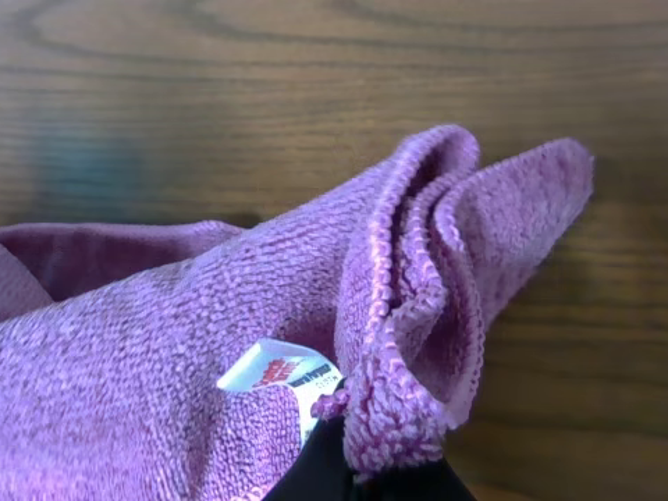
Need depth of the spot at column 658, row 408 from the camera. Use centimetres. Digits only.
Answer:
12
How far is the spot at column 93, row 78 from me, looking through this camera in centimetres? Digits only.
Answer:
25
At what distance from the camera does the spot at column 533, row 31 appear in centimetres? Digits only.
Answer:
18
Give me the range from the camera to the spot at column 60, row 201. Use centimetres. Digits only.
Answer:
22
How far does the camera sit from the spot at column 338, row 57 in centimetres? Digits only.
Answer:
21
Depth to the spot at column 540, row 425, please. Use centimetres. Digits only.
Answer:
13
